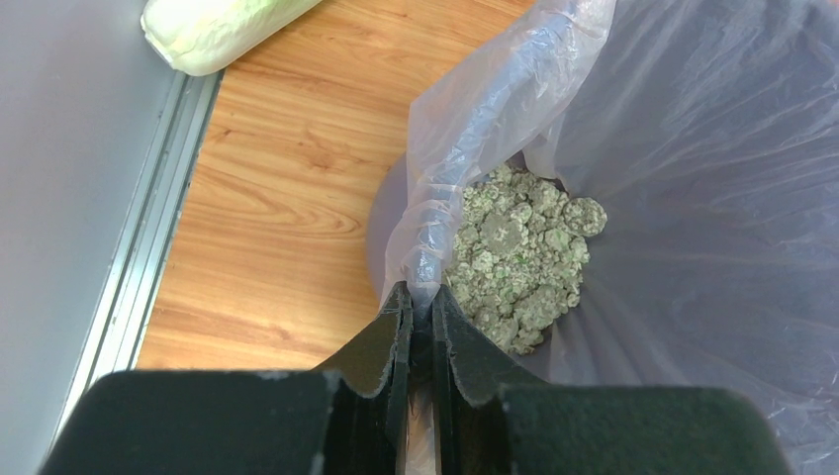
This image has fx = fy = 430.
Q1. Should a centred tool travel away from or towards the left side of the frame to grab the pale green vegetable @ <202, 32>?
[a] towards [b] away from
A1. [a]

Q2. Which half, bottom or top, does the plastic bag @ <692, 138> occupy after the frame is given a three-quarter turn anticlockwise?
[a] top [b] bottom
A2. [b]

